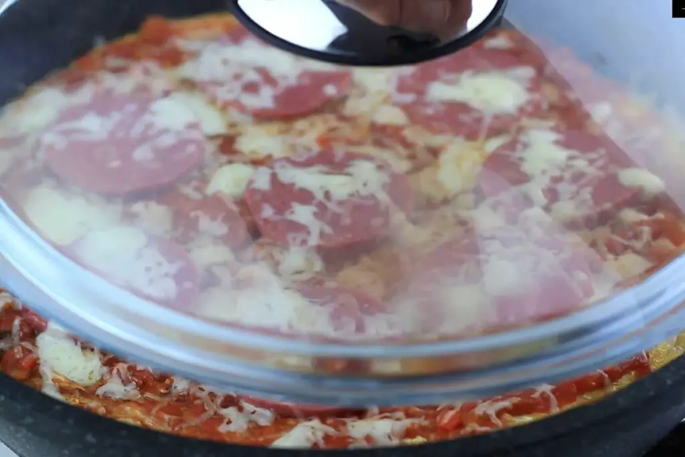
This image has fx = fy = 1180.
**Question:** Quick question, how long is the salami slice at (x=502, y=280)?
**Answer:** I'd say 65 mm.

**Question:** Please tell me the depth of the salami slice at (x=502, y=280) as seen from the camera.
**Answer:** Somewhere near 397 mm.

